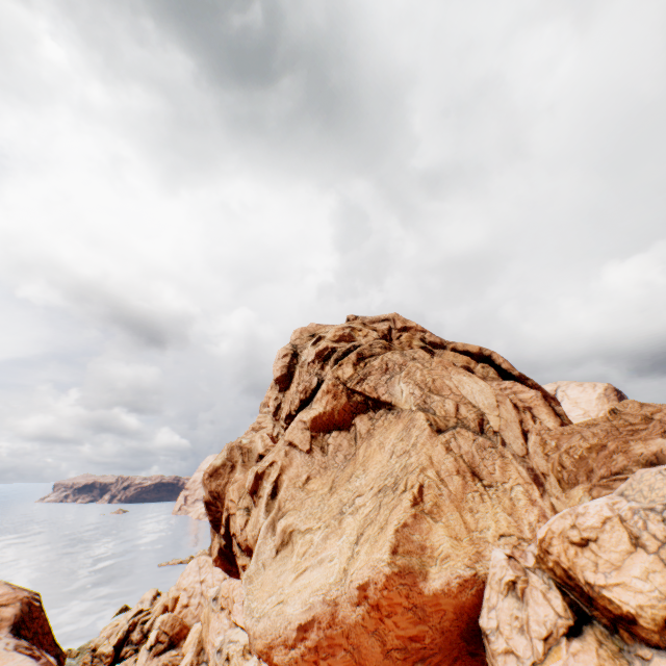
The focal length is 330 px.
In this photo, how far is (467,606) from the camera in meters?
15.0

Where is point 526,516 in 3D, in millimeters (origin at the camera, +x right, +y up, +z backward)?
(10244, -9747, -17672)

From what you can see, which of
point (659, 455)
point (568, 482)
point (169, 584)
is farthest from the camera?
point (169, 584)

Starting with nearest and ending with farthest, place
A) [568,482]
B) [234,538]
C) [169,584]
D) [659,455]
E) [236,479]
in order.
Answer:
1. [659,455]
2. [568,482]
3. [234,538]
4. [236,479]
5. [169,584]

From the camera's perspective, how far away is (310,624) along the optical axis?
575 inches

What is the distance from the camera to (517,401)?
27.1m

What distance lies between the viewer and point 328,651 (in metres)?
14.4

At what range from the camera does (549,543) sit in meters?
13.8

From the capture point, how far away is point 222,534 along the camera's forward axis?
2653 cm

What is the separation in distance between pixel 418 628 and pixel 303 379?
1735 cm

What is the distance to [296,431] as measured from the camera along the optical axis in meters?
24.2

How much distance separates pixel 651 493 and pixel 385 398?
14.5 meters

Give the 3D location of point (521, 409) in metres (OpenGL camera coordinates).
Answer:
(14.84, -6.01, -26.17)

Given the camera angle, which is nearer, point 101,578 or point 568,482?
point 568,482

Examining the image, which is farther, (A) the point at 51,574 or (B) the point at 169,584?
(A) the point at 51,574

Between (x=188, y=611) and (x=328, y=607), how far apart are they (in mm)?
42942

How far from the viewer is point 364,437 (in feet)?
77.0

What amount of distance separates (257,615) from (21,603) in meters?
18.9

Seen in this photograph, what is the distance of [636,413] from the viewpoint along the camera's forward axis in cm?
2208

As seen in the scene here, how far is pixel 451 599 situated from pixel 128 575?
88.4 m

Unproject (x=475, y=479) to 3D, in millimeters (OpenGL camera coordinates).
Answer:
(8138, -8376, -19078)

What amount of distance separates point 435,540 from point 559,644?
5527 millimetres

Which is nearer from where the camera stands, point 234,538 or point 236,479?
point 234,538
